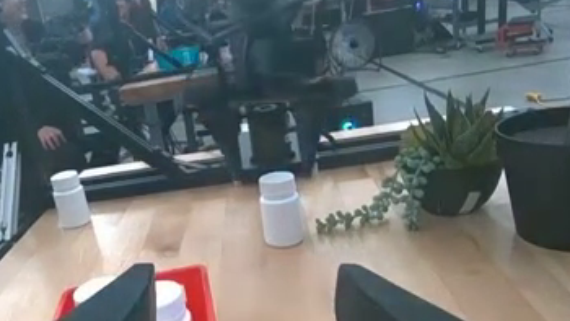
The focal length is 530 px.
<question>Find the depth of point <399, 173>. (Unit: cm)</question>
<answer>I'd say 60.0 cm.</answer>
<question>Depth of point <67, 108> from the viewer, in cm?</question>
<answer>It's about 73.5 cm away.</answer>
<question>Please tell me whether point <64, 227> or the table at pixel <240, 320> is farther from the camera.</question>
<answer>Point <64, 227>, it's more distant.</answer>
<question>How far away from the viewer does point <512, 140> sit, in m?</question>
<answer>Around 0.482 m.</answer>
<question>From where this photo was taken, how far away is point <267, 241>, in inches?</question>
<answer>That's 21.7 in.</answer>
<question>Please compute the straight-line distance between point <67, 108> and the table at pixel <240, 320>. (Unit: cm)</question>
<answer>Around 46.7 cm, point to point.</answer>
